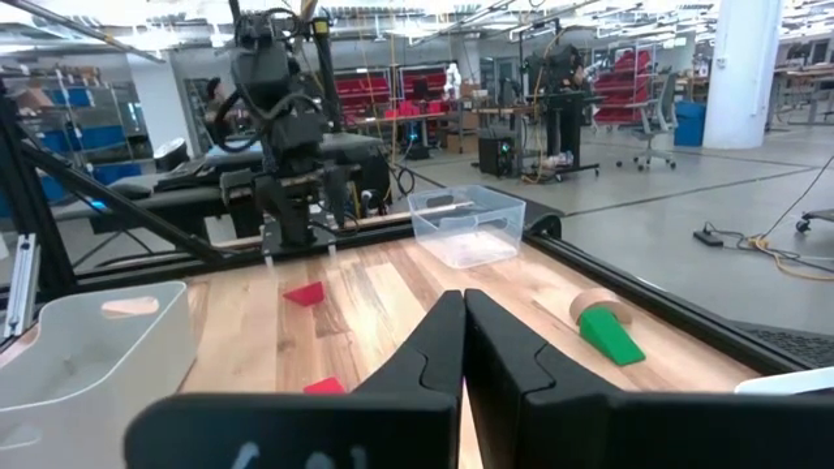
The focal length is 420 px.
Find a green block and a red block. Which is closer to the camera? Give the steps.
Green block: pixel (603, 332), depth ≈ 41.2 cm
Red block: pixel (308, 295), depth ≈ 58.5 cm
Compare the depths: 41.2 < 58.5
Closer to the camera: green block
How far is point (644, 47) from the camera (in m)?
4.912
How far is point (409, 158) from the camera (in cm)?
503.3
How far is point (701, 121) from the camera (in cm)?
555.1
